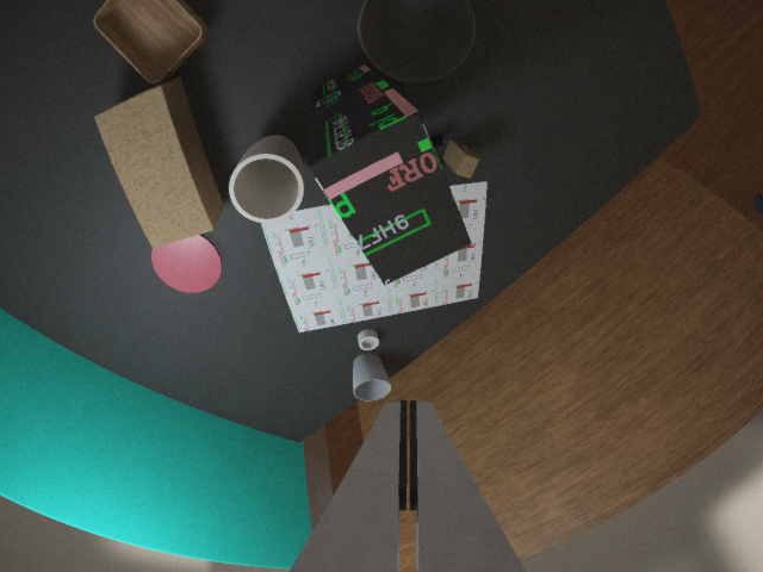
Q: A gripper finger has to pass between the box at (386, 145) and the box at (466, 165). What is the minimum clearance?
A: 63 mm.
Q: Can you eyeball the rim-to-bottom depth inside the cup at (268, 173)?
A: 91 mm.
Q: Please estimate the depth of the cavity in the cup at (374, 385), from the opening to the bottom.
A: 60 mm.
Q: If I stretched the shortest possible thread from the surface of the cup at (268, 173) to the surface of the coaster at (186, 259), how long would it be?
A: 117 mm.
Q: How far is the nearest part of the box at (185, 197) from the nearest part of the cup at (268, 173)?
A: 46 mm.
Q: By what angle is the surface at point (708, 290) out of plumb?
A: 0 deg.
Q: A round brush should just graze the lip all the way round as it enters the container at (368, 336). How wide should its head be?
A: 25 mm.
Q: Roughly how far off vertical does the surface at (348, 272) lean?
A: 90 deg.
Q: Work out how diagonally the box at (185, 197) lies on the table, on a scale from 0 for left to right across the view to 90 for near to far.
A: 82 deg.
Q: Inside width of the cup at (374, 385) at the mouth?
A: 61 mm.
